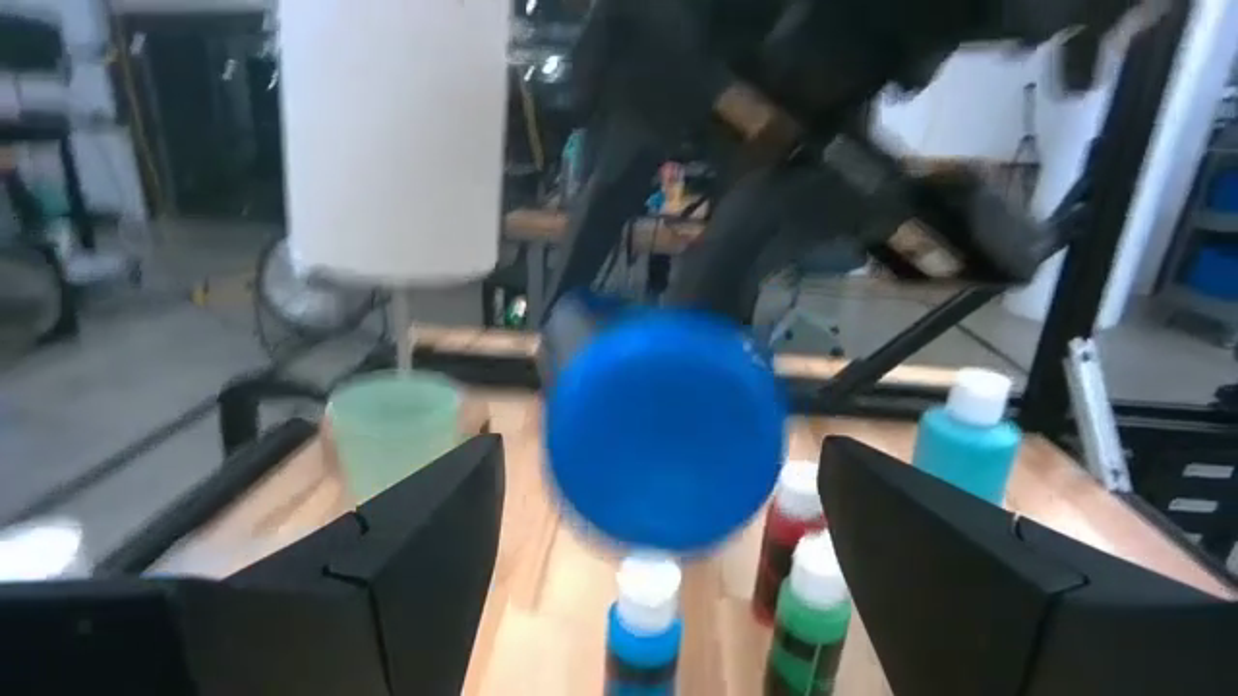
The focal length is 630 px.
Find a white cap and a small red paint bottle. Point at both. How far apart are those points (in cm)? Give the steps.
White cap: pixel (977, 397), depth ≈ 33.9 cm
Small red paint bottle: pixel (794, 519), depth ≈ 35.7 cm
Offset across the image ≈ 11.9 cm
Depth offset = 35.7 - 33.9 = 1.8 cm
Straight-line distance = sqrt(offset across the image^2 + depth offset^2) = sqrt(11.9^2 + 1.8^2) = 12.0 cm
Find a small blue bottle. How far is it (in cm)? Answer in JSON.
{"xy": [964, 437], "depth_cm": 33.5}
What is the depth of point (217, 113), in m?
4.363
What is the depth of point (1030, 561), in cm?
6.3
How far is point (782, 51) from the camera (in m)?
0.150
